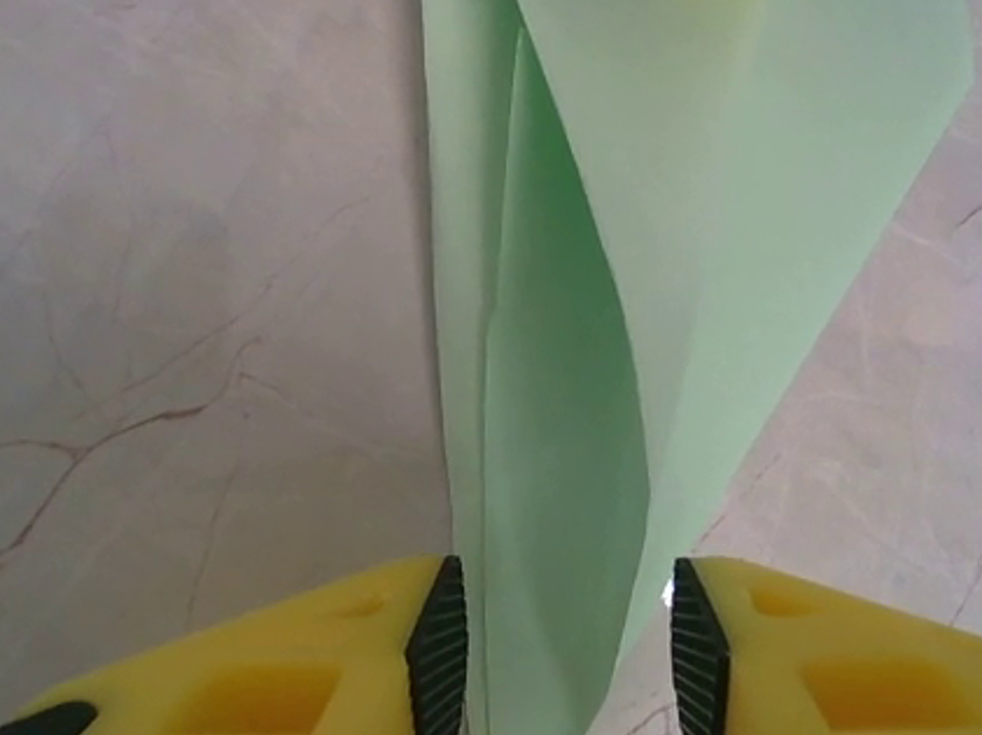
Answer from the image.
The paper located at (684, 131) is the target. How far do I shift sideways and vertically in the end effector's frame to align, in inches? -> right by 0.6in, up by 1.3in
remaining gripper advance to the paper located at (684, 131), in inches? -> 2.0in
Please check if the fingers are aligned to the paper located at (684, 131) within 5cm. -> yes
